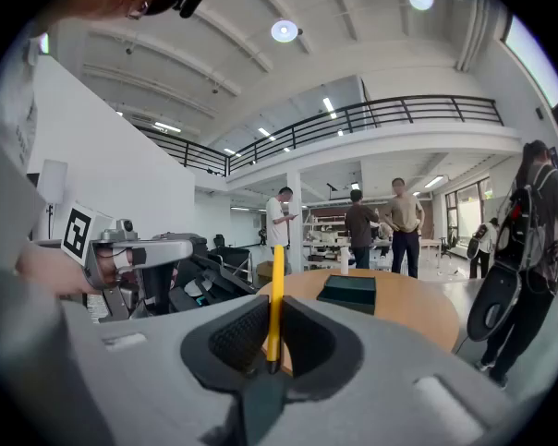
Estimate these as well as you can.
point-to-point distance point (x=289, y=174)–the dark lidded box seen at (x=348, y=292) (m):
2.73
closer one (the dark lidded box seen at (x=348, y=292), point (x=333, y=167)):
dark lidded box seen at (x=348, y=292)
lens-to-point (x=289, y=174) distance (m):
2.92
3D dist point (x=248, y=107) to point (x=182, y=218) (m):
4.17
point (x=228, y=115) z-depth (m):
4.15
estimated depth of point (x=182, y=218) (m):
1.73
